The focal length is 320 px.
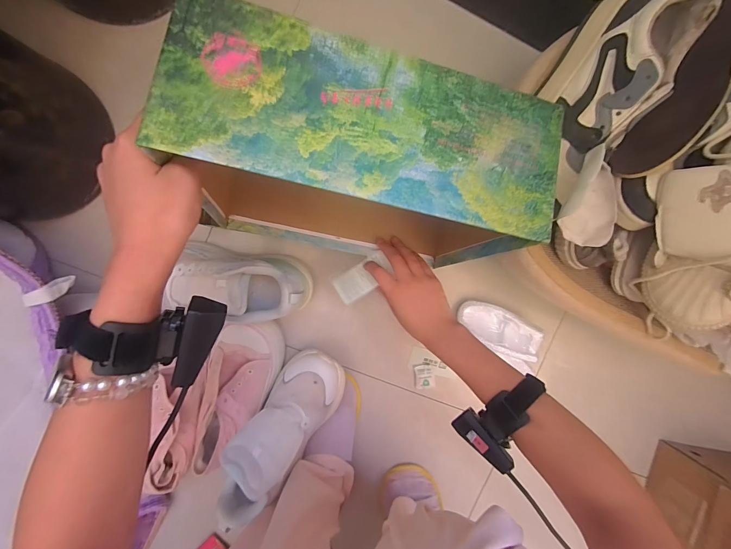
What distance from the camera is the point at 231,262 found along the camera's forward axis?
1.410ft

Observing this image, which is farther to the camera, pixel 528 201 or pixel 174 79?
pixel 528 201

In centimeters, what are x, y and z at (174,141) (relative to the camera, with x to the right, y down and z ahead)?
(-11.9, -8.3, 20.1)

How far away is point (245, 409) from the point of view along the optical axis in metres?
0.50

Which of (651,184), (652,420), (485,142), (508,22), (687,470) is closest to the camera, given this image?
(485,142)

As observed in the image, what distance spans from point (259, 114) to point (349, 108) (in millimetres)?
62

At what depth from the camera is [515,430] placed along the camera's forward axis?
327 millimetres

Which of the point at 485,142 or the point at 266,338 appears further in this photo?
the point at 266,338

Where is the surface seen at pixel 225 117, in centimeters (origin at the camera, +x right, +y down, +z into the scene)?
(-9.1, -10.2, 21.1)

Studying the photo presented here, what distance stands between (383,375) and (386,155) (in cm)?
43.0

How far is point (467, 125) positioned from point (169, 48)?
210 mm

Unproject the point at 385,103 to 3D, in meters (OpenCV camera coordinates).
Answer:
(0.015, -0.125, 0.235)

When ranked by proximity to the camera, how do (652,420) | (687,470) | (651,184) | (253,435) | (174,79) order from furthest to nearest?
(652,420)
(687,470)
(253,435)
(651,184)
(174,79)

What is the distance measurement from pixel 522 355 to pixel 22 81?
0.70 m

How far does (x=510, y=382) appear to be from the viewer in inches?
13.44

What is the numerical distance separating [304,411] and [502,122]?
412mm

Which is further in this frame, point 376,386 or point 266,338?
point 376,386

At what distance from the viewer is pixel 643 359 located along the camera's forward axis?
657 mm

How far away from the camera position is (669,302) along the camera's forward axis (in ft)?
1.13

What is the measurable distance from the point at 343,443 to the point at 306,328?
196 mm

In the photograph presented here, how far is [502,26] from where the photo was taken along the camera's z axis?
0.51 meters

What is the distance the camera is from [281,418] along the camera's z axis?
0.44 meters

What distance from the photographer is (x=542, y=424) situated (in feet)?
1.01
